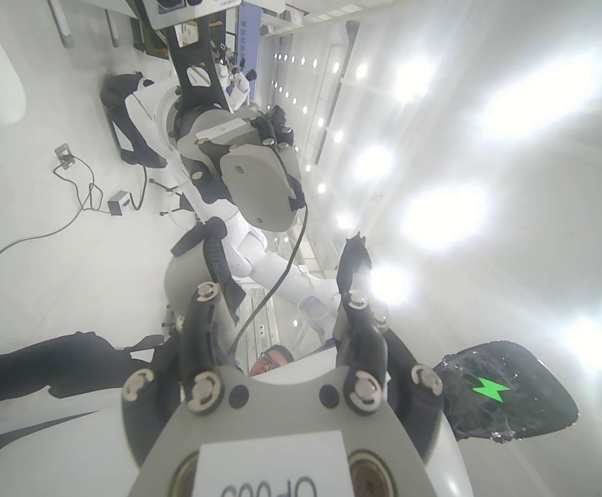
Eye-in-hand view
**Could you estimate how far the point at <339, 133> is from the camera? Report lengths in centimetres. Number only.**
634.6

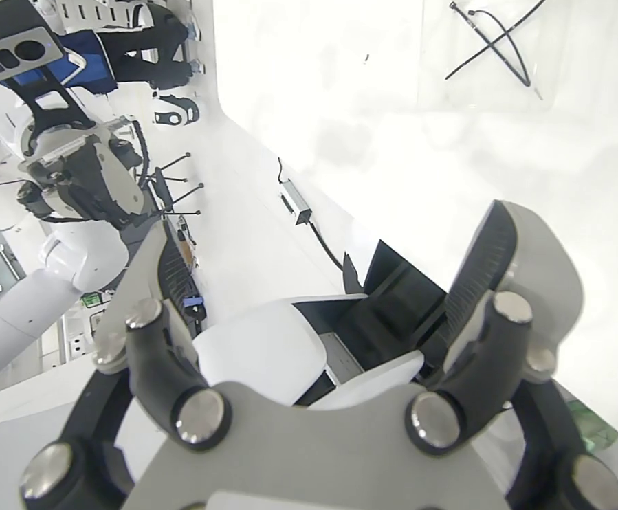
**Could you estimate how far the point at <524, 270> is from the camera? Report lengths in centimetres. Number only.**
7.6

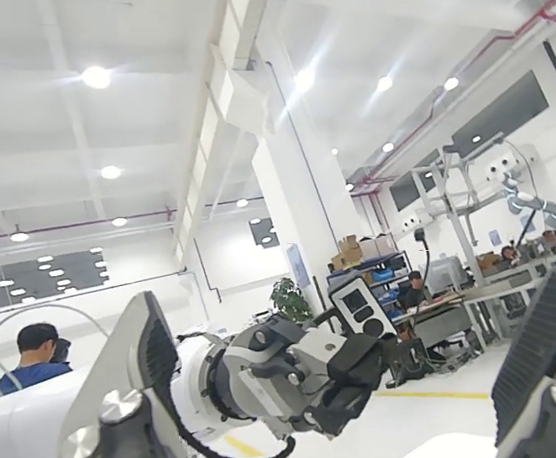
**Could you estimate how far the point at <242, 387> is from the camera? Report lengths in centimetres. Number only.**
25.6

